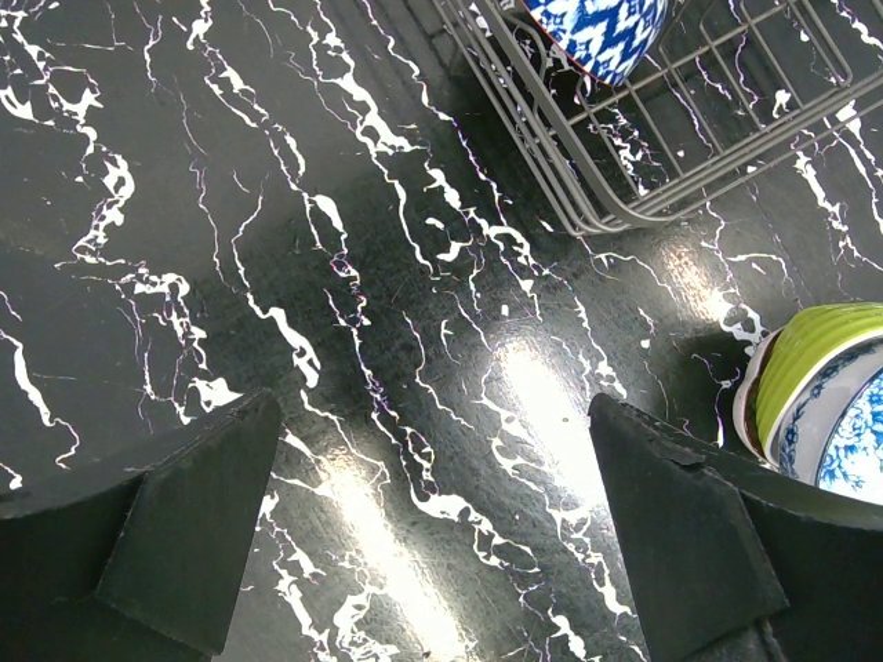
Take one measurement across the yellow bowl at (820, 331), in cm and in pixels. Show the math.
Real size ≈ 7.5 cm
Edge pixels: (757, 424), (857, 303)
Size in pixels = √((857 − 757)² + (424 − 303)²) = 157 px
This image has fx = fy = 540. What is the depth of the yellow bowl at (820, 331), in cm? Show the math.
Depth = focal length × real size ÷ size in pixels = 540 × 7.5 ÷ 157 = 25.8 cm
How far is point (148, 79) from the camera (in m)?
0.323
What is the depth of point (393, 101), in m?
0.333
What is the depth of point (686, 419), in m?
0.331
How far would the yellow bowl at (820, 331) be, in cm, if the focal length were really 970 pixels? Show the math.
Depth = focal length × real size ÷ size in pixels = 970 × 7.5 ÷ 157 = 46.3 cm
